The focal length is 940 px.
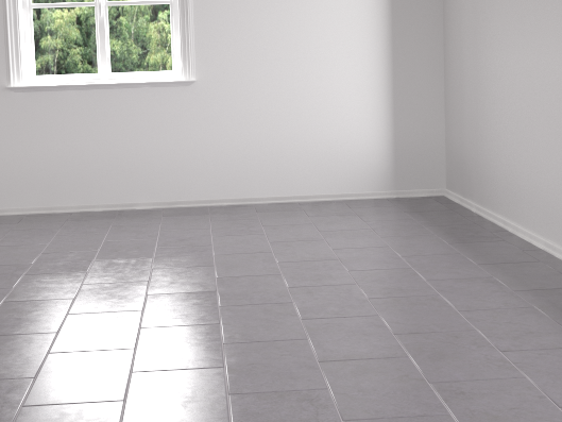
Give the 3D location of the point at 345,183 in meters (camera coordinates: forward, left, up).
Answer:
(6.49, -0.44, 0.19)

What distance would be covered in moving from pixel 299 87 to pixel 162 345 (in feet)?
10.9

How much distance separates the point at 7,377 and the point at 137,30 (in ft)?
12.4

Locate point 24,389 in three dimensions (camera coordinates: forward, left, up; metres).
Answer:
(2.94, 0.79, -0.55)

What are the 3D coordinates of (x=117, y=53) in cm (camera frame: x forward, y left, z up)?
(641, 113, 108)

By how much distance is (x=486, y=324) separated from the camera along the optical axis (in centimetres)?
348

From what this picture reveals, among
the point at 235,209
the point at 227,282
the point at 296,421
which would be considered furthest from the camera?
the point at 235,209

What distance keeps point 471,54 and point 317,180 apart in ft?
4.50

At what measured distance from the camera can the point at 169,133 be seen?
6.32 m

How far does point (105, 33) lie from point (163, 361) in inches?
146

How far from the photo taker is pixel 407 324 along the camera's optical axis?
11.5 feet

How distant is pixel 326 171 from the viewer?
254 inches

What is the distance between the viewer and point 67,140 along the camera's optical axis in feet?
20.5

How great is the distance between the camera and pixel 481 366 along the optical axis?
3.04 meters

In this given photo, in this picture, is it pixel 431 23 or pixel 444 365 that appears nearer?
pixel 444 365

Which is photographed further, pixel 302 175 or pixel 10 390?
pixel 302 175

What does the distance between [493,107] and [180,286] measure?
7.42ft

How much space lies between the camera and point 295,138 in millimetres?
6402

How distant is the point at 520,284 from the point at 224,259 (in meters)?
1.45

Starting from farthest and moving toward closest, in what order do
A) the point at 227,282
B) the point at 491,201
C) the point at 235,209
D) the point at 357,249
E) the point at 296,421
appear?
the point at 235,209, the point at 491,201, the point at 357,249, the point at 227,282, the point at 296,421

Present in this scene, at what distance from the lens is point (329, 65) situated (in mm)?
6345

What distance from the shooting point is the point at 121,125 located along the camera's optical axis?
6.28 m

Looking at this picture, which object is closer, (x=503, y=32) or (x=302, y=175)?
(x=503, y=32)
